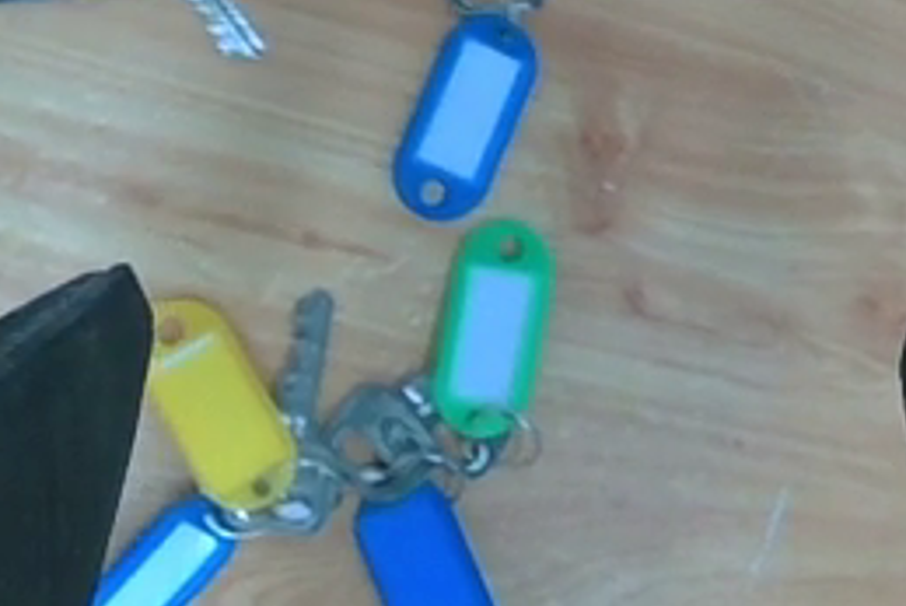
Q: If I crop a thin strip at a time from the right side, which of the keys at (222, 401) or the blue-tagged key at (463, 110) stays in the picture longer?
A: the keys
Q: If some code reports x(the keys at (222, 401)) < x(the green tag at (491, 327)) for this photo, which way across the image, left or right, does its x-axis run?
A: right
